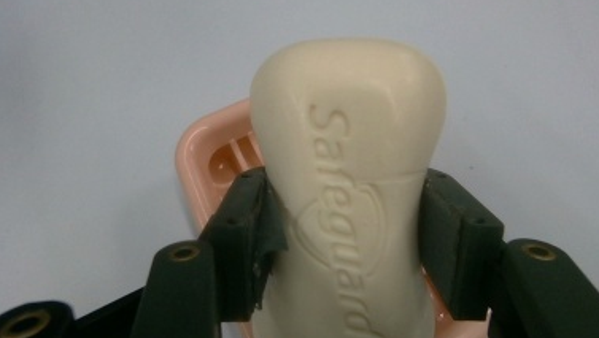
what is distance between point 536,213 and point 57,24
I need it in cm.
Straight line: 30 cm.
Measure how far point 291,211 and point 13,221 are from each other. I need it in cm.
Straight line: 16 cm.
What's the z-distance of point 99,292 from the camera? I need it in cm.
I'd estimate 15 cm.
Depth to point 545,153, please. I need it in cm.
Looks like 17 cm.
